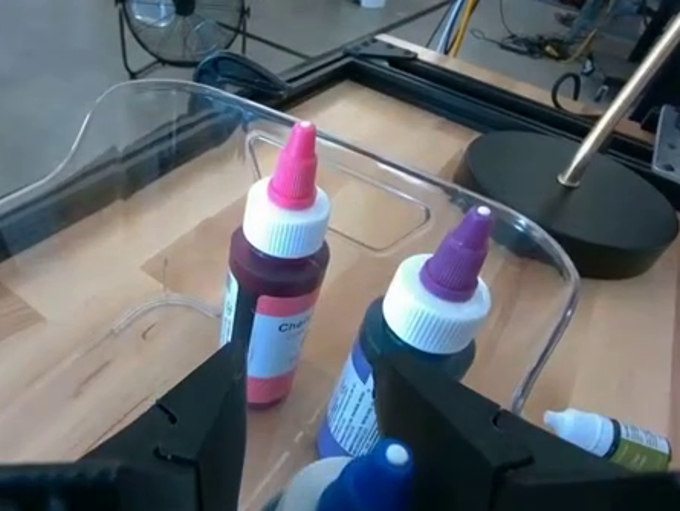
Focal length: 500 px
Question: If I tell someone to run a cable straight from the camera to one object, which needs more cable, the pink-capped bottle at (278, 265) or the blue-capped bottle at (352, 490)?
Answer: the pink-capped bottle

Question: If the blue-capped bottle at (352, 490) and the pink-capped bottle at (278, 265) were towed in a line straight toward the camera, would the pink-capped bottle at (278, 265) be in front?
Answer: no

